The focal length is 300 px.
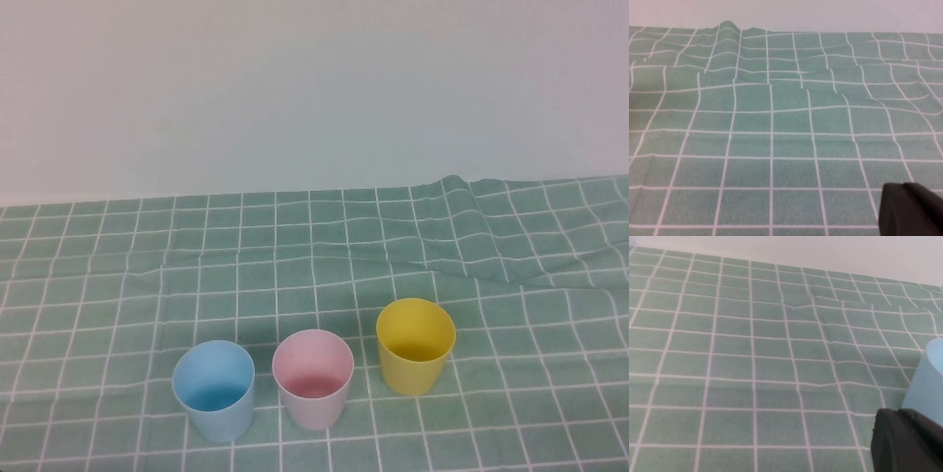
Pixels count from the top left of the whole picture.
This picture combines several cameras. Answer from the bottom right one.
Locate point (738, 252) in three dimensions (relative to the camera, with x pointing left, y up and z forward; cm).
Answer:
(8.7, 20.8, 58.7)

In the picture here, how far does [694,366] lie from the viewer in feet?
1.129

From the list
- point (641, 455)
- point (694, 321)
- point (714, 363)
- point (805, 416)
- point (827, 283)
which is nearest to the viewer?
point (641, 455)

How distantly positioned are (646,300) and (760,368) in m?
0.205

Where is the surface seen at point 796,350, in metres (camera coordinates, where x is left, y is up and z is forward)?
(-0.017, 0.010, 0.395)

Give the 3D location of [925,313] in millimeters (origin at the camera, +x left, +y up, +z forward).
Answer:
(-255, 80, 535)

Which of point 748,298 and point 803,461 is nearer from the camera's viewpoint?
point 803,461

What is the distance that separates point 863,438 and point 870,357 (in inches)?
5.50

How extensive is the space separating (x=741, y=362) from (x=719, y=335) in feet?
0.200

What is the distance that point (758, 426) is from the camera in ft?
0.970

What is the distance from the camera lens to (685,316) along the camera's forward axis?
0.416 meters

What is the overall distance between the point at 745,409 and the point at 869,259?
453mm

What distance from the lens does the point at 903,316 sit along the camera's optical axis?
511mm

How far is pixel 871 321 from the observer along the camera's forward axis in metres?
0.483

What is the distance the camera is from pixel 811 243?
1.920 feet

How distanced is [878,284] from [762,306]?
0.885 feet

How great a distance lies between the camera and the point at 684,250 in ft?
1.886

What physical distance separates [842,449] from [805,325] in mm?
211

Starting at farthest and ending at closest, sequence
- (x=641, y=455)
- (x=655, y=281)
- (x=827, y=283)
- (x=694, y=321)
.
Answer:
(x=827, y=283) > (x=655, y=281) > (x=694, y=321) > (x=641, y=455)

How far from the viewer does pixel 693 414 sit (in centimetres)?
29.6

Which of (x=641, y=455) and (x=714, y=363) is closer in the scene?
(x=641, y=455)

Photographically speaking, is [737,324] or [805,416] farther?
[737,324]

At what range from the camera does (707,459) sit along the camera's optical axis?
26.3 cm
